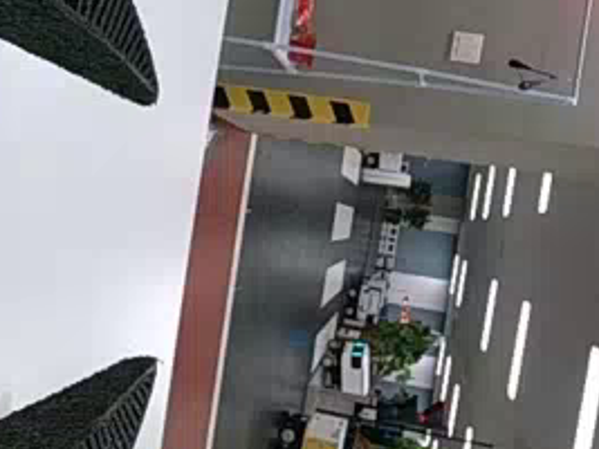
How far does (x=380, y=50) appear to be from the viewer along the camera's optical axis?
2.03m

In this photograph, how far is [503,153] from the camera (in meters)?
2.23

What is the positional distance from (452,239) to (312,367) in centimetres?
748.0

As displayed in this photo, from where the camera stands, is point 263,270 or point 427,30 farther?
point 263,270

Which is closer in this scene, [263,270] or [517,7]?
[517,7]

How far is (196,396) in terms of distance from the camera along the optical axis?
9.795 feet

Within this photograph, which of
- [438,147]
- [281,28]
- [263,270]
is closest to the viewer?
[281,28]

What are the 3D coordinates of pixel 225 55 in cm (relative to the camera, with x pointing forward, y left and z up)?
(214.2, 31.2, 73.0)

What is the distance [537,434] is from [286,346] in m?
2.81

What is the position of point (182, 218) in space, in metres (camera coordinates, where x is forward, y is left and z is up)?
(0.537, 0.123, 0.006)

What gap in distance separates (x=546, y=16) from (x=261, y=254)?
2511 millimetres

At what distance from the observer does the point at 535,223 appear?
6204 millimetres

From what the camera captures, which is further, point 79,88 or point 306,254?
point 306,254

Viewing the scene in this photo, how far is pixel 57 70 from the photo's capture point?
0.34 metres

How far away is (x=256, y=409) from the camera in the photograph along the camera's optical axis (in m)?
4.25

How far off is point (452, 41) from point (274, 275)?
104.98 inches

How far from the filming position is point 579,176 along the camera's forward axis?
2.43 m

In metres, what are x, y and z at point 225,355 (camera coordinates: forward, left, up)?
(3.332, 0.488, -0.885)

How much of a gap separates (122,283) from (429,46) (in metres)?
1.86

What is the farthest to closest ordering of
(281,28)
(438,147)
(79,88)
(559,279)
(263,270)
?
(559,279) → (263,270) → (438,147) → (281,28) → (79,88)

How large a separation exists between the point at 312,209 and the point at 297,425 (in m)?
2.38

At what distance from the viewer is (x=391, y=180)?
8.98 metres

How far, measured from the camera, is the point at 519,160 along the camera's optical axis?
7.638 ft
